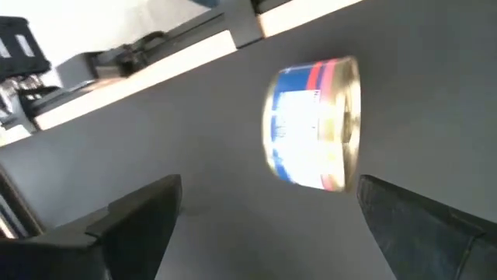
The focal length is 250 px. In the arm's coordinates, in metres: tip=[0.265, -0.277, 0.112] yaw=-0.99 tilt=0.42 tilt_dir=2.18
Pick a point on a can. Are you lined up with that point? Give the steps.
Can: pixel (313, 123)
Going straight down, the gripper lands at: (296, 154)
Gap right in the image ~ 0.008 m
Gap up in the image ~ 0.019 m
Image right, in the arm's axes = (cos(yaw), sin(yaw)) = (cos(-0.99), sin(-0.99)) = (0.549, -0.836)
Image up, in the arm's axes = (-sin(yaw), cos(yaw)) = (0.836, 0.549)
Move = gap right * image right + gap up * image up = 0.008 * (0.549, -0.836) + 0.019 * (0.836, 0.549) = (0.020, 0.004) m
Goal = tip + move = (0.265, -0.277) + (0.020, 0.004) = (0.285, -0.273) m
Distance to move = sqrt(0.020**2 + 0.004**2) = 0.02040 m
Lined up (within 0.02 m)? 0.02040 >= 0.02, so no
